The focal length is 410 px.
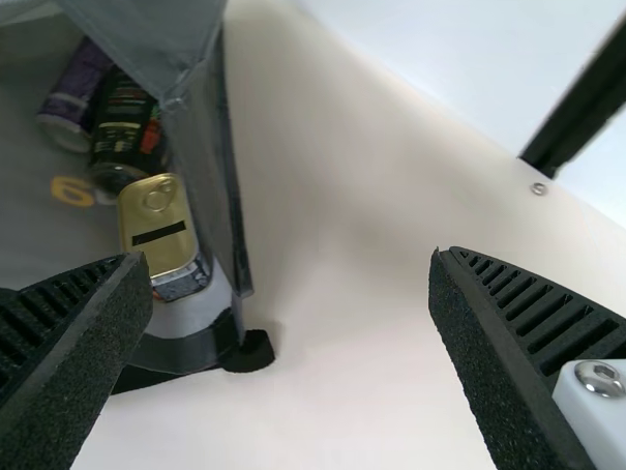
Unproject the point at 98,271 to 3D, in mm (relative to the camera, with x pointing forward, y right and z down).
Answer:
(102, -54, 9)

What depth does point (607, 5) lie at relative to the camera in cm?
26.8

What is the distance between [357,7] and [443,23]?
10.7cm

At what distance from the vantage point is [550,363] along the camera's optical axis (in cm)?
7.0

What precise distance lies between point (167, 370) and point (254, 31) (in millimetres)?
394

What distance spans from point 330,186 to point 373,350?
0.159 m

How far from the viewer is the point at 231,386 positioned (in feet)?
1.062

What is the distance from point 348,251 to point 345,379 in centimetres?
11.1

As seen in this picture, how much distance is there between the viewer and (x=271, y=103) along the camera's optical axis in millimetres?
441

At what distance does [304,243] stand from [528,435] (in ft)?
1.034

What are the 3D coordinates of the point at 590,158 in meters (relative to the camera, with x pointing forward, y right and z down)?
(0.352, 0.245, -0.067)

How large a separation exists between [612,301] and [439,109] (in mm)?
246

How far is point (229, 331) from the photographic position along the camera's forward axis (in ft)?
1.042

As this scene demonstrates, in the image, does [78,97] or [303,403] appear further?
[78,97]

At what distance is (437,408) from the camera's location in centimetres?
31.5

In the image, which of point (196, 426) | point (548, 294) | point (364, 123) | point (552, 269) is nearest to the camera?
point (548, 294)

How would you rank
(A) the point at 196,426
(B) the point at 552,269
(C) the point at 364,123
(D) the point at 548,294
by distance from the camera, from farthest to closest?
(C) the point at 364,123, (B) the point at 552,269, (A) the point at 196,426, (D) the point at 548,294

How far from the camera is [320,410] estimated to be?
1.036 feet

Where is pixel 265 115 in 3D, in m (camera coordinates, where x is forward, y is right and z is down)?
(0.434, -0.051, -0.127)

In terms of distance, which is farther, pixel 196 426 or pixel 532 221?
pixel 532 221

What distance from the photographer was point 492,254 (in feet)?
1.201

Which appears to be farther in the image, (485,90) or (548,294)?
(485,90)

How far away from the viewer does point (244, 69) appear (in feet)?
1.513
